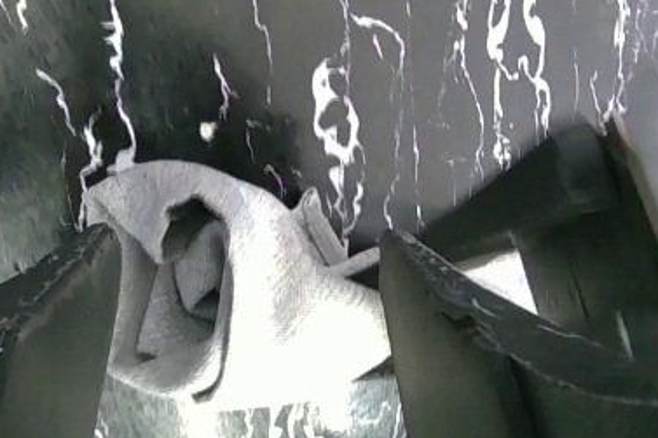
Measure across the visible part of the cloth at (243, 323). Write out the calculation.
Physical size ≈ 6.5 cm
Endpoints: (223, 173), (254, 405)
Apparent size = sqrt((254 - 223)^2 + (405 - 173)^2) = 234 px
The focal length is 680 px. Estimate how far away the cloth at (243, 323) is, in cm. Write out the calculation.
Depth = focal length * physical size / apparent size = 680 * 6.5 / 234 = 18.9 cm
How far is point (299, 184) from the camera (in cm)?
25.0
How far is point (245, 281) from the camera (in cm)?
17.4
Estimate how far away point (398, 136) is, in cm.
29.1
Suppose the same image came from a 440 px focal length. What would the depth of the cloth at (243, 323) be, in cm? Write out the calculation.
Depth = focal length * physical size / apparent size = 440 * 6.5 / 234 = 12.2 cm
